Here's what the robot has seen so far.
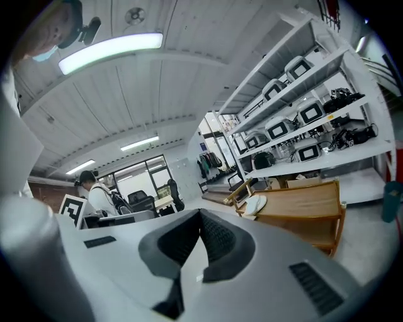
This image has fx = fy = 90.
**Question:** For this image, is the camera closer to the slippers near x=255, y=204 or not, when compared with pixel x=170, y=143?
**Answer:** yes

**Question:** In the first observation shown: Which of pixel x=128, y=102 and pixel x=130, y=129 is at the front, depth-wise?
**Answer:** pixel x=128, y=102

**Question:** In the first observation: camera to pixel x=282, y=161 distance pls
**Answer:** ~1.23 m

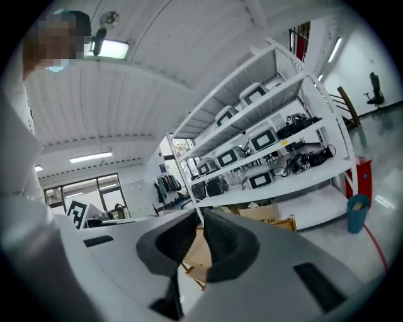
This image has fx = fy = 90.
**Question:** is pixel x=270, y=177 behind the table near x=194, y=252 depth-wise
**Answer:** yes

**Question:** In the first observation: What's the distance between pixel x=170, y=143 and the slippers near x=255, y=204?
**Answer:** ~4.61 m

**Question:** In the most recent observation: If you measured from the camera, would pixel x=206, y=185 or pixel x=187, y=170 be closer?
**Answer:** pixel x=206, y=185

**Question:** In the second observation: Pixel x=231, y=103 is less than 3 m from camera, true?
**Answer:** yes

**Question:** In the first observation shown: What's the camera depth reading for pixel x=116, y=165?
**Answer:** ~3.44 m

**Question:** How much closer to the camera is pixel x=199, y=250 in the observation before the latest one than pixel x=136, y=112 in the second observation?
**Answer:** 0.65 m

